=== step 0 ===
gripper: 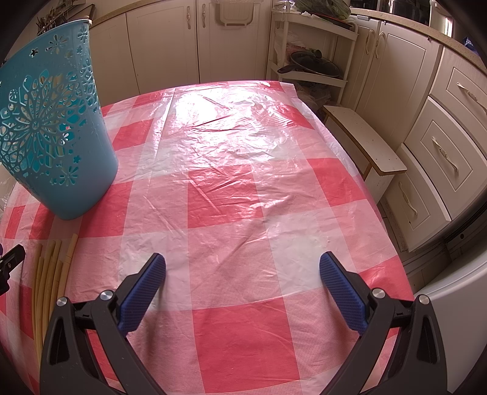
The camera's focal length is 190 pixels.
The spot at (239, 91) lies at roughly 25.5 centimeters from the camera.
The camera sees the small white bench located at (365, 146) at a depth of 49.3 centimeters.
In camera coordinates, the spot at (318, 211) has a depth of 13.7 centimeters.
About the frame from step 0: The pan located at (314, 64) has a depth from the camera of 69.2 centimeters.
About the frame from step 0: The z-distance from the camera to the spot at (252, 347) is 8.3 centimeters.
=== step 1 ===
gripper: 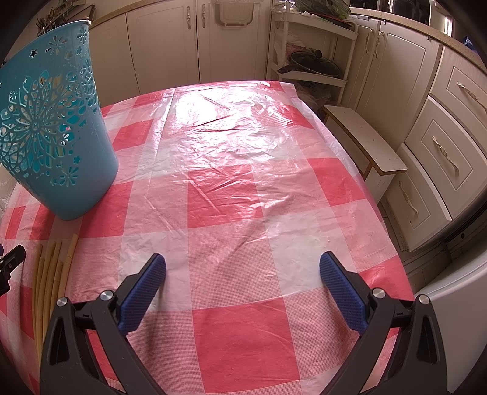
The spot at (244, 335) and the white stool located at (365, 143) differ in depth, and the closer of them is the spot at (244, 335).
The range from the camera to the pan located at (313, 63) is 69.1 centimeters.
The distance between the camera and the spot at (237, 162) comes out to 16.7 centimeters.
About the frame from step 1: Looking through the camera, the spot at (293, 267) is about 11.2 centimeters away.
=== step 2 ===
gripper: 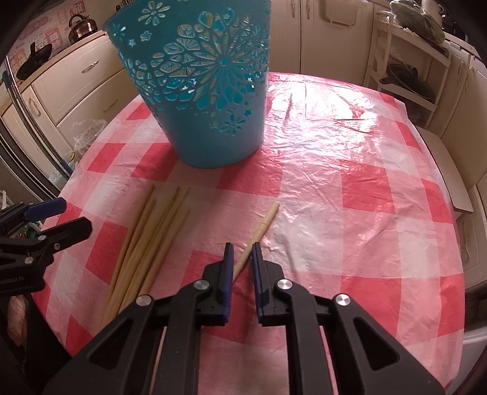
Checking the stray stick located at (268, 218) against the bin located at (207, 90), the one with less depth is the bin.
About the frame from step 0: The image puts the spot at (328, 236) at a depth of 12.4 centimeters.
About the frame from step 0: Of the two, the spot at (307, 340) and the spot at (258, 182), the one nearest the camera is the spot at (307, 340).
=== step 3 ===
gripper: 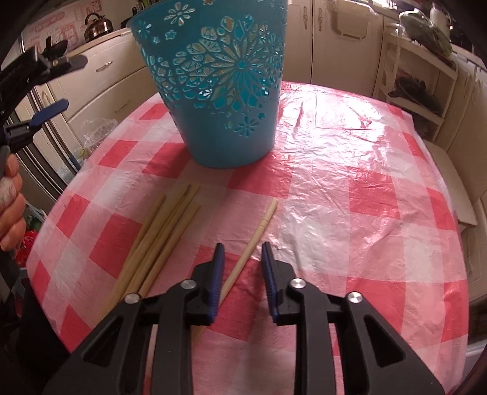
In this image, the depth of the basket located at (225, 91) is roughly 11.3 centimeters.
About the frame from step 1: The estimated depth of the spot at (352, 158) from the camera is 56.8 centimeters.
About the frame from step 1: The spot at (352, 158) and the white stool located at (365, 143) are 8.1 centimeters apart.
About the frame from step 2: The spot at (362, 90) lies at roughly 23.9 centimeters from the camera.
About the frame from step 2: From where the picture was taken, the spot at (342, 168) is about 16.1 centimeters away.
